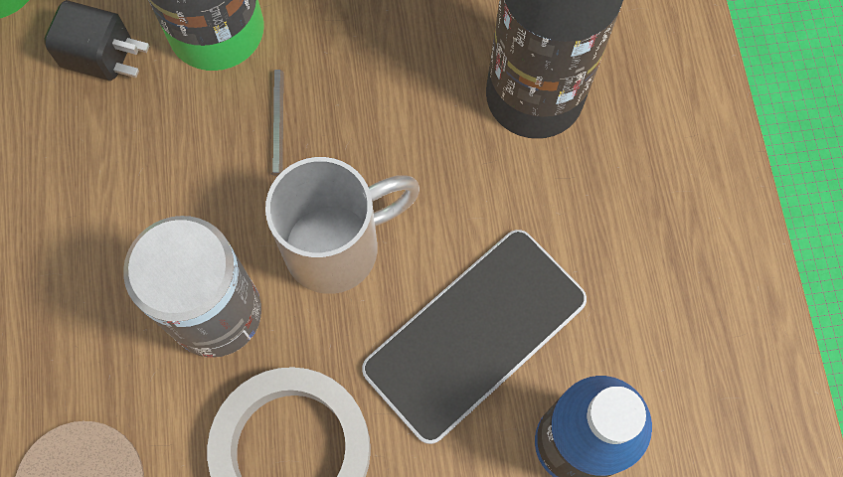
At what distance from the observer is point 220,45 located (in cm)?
73.1

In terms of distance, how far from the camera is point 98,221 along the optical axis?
728mm

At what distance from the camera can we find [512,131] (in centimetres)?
74.9

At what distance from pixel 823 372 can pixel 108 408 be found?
50.1 cm

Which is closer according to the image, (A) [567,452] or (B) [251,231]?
(A) [567,452]

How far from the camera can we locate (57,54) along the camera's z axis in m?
0.733

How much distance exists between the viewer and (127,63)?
76.7cm

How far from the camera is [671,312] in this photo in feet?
2.327

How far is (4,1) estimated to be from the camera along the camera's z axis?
0.762 metres

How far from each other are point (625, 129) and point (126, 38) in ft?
1.271

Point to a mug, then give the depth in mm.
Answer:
[330,220], 725 mm

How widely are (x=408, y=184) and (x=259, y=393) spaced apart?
172 millimetres

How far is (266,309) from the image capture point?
0.708 meters

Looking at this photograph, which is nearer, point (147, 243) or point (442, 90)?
point (147, 243)

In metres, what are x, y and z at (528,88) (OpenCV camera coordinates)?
(0.073, -0.102, 0.676)

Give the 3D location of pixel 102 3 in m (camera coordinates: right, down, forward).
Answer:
(-0.252, -0.186, 0.782)

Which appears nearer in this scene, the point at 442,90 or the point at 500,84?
the point at 500,84

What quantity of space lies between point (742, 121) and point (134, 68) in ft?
1.521
